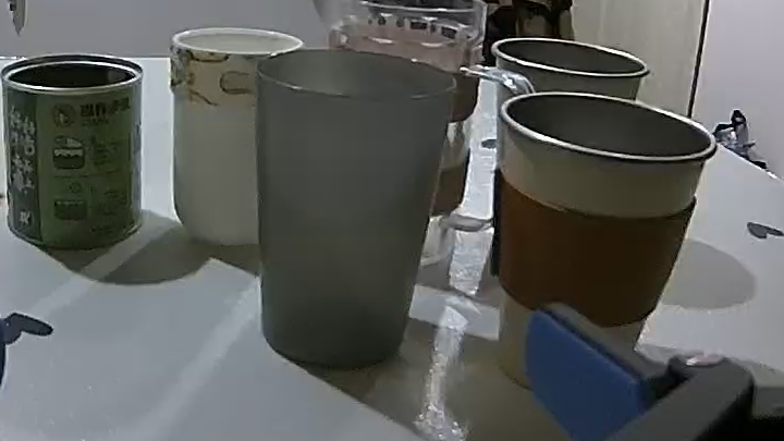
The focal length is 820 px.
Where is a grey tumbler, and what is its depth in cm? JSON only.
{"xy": [351, 206], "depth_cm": 27.9}
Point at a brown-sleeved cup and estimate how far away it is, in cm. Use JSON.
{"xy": [599, 217], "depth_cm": 25.4}
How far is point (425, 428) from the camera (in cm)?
26.8
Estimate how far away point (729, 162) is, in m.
0.562
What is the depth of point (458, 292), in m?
0.363
